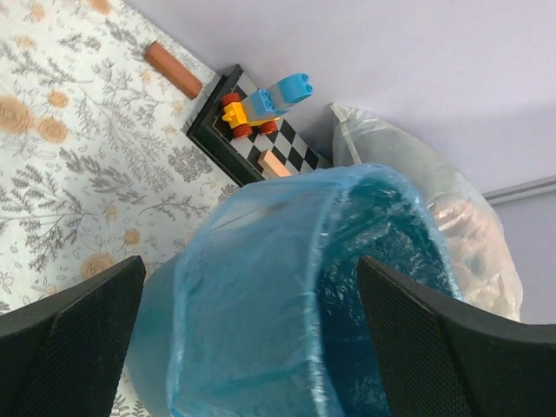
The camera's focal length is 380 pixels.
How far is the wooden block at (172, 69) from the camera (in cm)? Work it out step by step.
True size ≈ 8.9 cm
Edges: (149, 48), (198, 93)
Size in the image = √((198 − 149)² + (93 − 48)²) = 67 px
Distance from the camera = focal length × true size / size in the image = 380 × 8.9 / 67 = 50.5 cm
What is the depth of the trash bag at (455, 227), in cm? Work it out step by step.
True size ≈ 41.6 cm
Edges: (336, 104), (521, 295)
Size in the image = √((521 − 336)² + (295 − 104)²) = 266 px
Distance from the camera = focal length × true size / size in the image = 380 × 41.6 / 266 = 59.4 cm
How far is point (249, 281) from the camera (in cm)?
22.9
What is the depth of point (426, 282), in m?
0.36
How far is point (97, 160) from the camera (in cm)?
42.9
